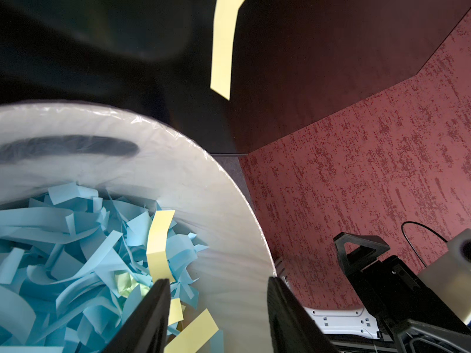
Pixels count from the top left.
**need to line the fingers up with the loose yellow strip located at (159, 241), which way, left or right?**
left

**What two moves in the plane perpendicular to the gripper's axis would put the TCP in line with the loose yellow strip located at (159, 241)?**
left by 5.7 cm, then down by 5.1 cm

